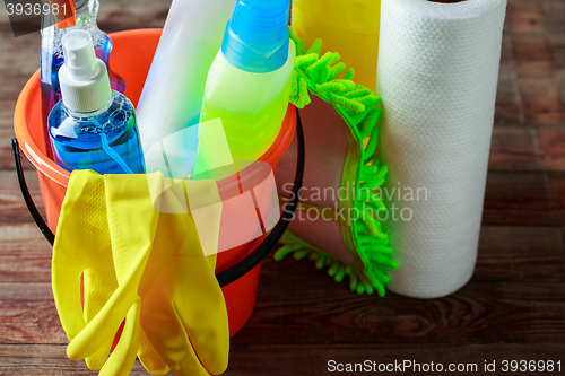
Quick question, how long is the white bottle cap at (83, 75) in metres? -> 0.061 m
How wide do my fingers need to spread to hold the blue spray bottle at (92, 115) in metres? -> 0.066 m
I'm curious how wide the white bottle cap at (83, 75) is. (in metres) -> 0.036 m
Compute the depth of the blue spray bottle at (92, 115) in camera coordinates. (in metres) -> 0.662 m
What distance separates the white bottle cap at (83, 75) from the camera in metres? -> 0.637 m
